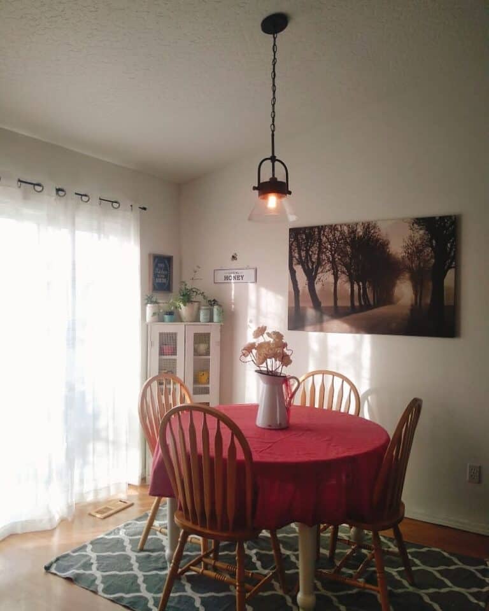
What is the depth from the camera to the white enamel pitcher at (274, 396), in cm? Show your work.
Opposite edges: (277, 374), (277, 429)
Real size across the line of sight: about 28.0 cm
Size in the image = 429 - 374 = 55 px
Focal length: about 490 px
Distance from the camera = focal length * real size / size in the image = 490 * 28.0 / 55 = 249.5 cm
